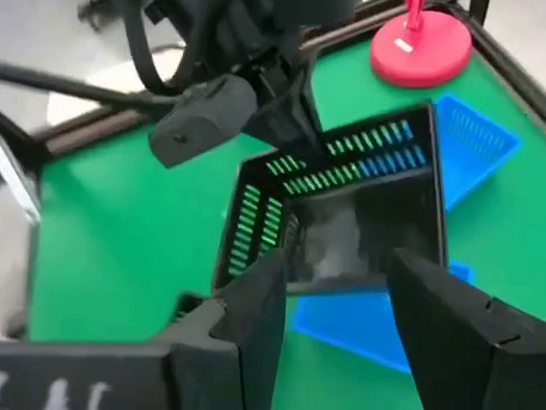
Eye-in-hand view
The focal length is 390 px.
Counting only the direction the gripper points, the black basket at (347, 207) is ahead of the jaw tips by 18 centimeters.
The left/right displacement of the blue basket at (349, 320) relative to the tool tip is 4 centimeters to the right.
The remaining forward travel before the fingers are even with the blue basket at (349, 320) is 25 centimeters.
In the camera picture, the jaws need to travel toward the blue basket at (349, 320) by going down.
